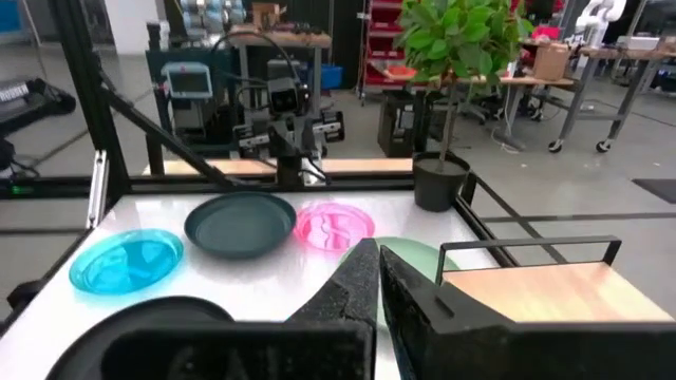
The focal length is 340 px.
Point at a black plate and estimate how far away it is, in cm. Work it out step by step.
Position in the image: (240, 225)
Endpoints: (184, 225), (294, 225)
Size in pixels = 294 - 184 = 110 px
True size ~ 19.2 cm
Distance from the camera = focal length * true size / size in pixels = 340 * 19.2 / 110 = 59.3 cm
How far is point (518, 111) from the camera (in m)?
4.379
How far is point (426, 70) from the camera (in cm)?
57.4
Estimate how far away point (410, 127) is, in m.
3.140
